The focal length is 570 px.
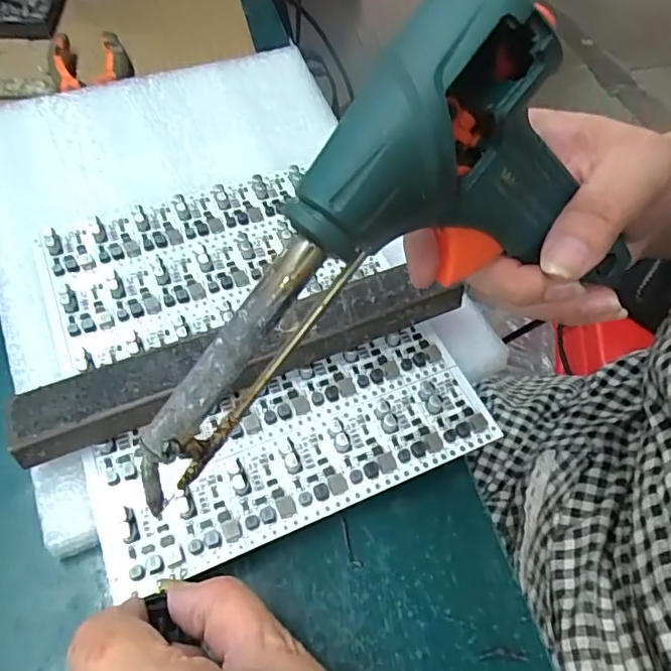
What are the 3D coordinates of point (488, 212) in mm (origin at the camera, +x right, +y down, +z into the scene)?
(51, -41, 190)

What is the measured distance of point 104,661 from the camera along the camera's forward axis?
0.151 m

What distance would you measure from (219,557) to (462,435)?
4.59 inches

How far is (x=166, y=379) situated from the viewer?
0.240 meters

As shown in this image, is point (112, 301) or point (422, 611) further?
point (112, 301)

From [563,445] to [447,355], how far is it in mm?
129

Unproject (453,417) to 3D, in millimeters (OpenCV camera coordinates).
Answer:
(55, 38, 263)

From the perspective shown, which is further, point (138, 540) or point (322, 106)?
point (322, 106)

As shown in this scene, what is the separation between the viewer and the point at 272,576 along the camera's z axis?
0.778 feet

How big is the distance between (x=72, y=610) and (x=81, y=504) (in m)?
0.041

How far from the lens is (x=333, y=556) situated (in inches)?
9.57

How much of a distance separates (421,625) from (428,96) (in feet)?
0.643

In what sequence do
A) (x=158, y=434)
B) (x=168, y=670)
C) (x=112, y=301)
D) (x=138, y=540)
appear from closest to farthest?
(x=168, y=670)
(x=158, y=434)
(x=138, y=540)
(x=112, y=301)

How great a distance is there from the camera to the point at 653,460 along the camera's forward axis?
24.5cm

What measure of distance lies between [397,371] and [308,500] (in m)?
0.075

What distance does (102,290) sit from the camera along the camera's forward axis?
0.947 ft

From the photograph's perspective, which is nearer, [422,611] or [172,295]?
[422,611]

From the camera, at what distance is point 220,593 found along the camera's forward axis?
0.637ft

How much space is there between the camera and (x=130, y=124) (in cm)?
35.3

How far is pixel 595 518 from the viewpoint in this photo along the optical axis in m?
0.294

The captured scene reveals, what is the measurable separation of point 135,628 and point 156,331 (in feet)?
0.483

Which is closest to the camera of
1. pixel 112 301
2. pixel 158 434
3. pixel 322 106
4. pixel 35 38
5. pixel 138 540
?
pixel 158 434

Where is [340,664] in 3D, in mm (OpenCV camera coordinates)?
(2, 127, 219)
